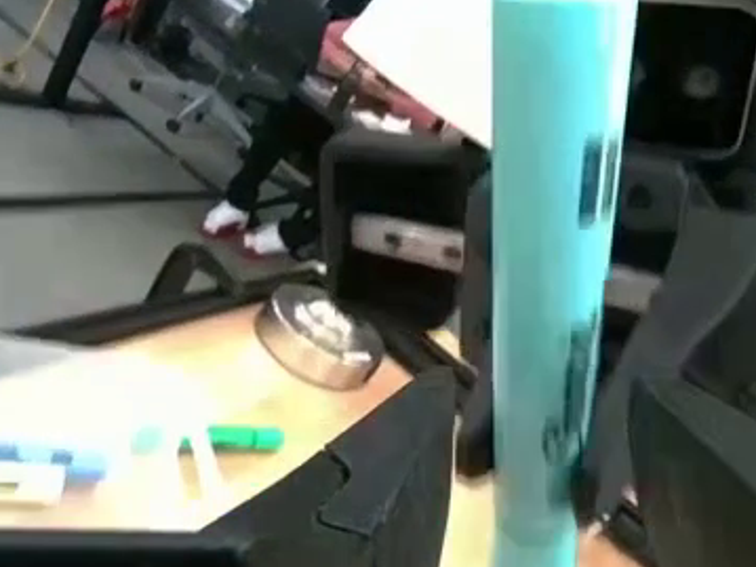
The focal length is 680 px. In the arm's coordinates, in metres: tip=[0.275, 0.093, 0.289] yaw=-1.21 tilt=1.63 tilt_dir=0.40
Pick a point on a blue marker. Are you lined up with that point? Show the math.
Blue marker: at (563, 28)
Going straight down, the gripper lands at: (521, 397)
Gap right in the picture ≈ -0.030 m (as if seen from straight overhead; perspective puts the point's pixel right of the landing spot)
Gap up in the picture ≈ -0.013 m (as if seen from straight overhead; perspective puts the point's pixel above the landing spot)
Picture right, in the arm's axes = (cos(yaw), sin(yaw)) = (cos(-1.21), sin(-1.21)) = (0.353, -0.936)
Picture up, in the arm's axes = (-sin(yaw), cos(yaw)) = (0.936, 0.353)
Move = gap right · picture right + gap up · picture up = -0.030 · (0.353, -0.936) + (-0.013) · (0.936, 0.353) = (-0.023, 0.023) m
Target = tip + move = (0.275, 0.093) + (-0.023, 0.023) = (0.252, 0.116) m
Distance to move = √((-0.023)² + 0.023²) = 0.033 m
Lined up (within 0.02 m)? 0.033 ≥ 0.02, so no
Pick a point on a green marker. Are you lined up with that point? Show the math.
Green marker: at (230, 437)
Going straight down, the gripper lands at: (521, 397)
Gap right in the picture ≈ -0.030 m
Gap up in the picture ≈ 0.347 m (as if seen from straight overhead; perspective puts the point's pixel below the landing spot)
Picture right, in the arm's axes = (cos(yaw), sin(yaw)) = (cos(-1.21), sin(-1.21)) = (0.353, -0.936)
Picture up, in the arm's axes = (-sin(yaw), cos(yaw)) = (0.936, 0.353)
Move = gap right · picture right + gap up · picture up = -0.030 · (0.353, -0.936) + 0.347 · (0.936, 0.353) = (0.314, 0.151) m
Target = tip + move = (0.275, 0.093) + (0.314, 0.151) = (0.589, 0.244) m
Distance to move = √(0.314² + 0.151²) = 0.348 m
Lined up (within 0.02 m)? 0.348 ≥ 0.02, so no
